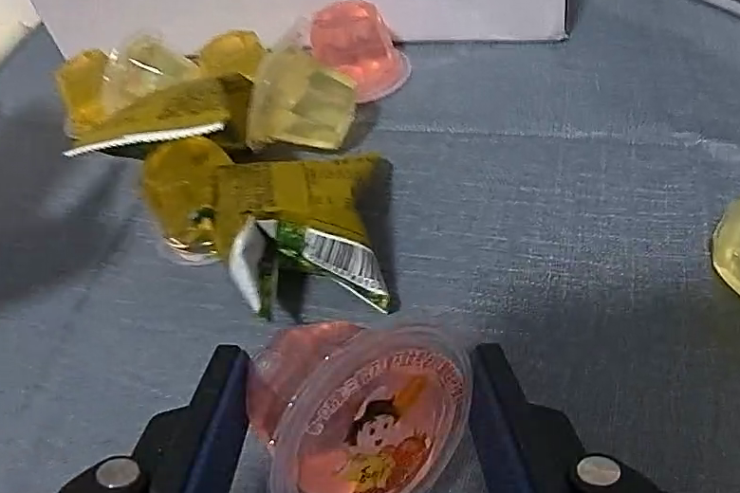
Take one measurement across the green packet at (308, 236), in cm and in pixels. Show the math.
Real span ≈ 4.2 cm
Edge pixels: (215, 243), (367, 233)
Span in the image = √((367 − 215)² + (243 − 233)²) = 152 px
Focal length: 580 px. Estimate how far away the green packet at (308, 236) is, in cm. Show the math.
Depth = focal length × real span ÷ span in the image = 580 × 4.2 ÷ 152 = 16.0 cm
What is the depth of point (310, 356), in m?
0.103
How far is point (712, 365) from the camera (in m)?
0.133
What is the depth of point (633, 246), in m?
0.164
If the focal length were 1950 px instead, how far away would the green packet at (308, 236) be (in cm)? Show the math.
Depth = focal length × real span ÷ span in the image = 1950 × 4.2 ÷ 152 = 53.9 cm
